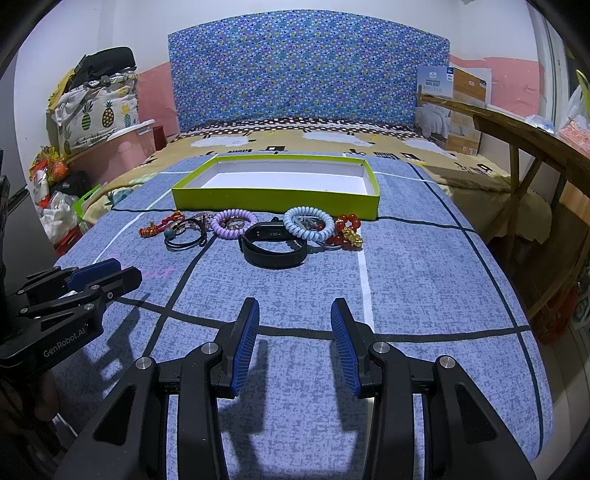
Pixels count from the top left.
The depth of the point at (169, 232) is 23.6 centimeters.
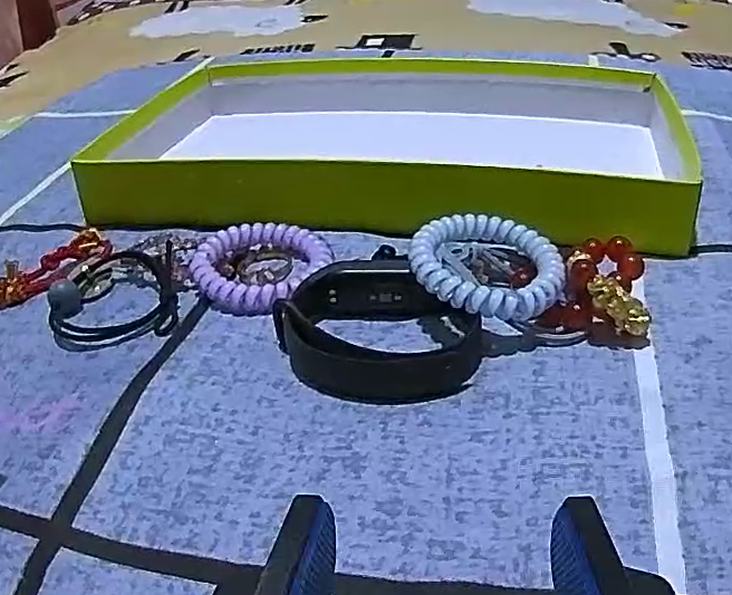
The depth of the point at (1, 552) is 15.9 centimeters.
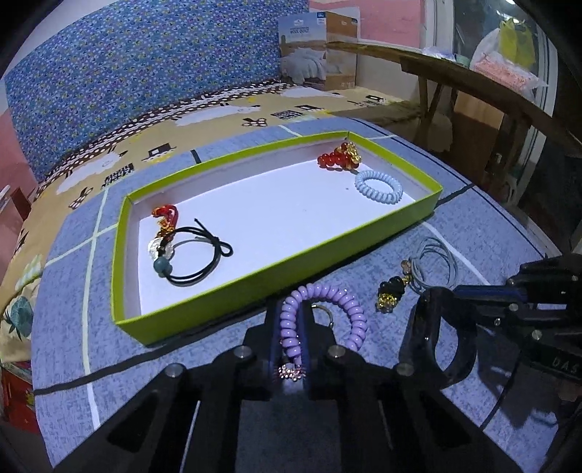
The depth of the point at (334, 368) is 7.1 centimeters.
